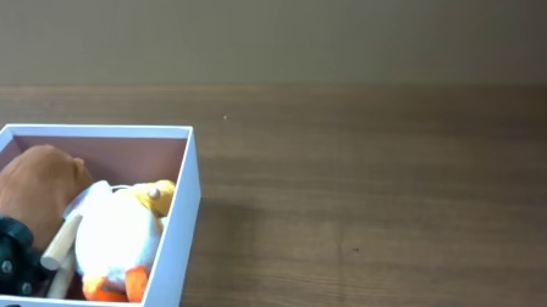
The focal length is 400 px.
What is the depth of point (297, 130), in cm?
52.1
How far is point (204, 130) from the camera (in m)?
0.529
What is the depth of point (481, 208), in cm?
40.5
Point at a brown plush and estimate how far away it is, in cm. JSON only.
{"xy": [43, 178], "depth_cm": 34.0}
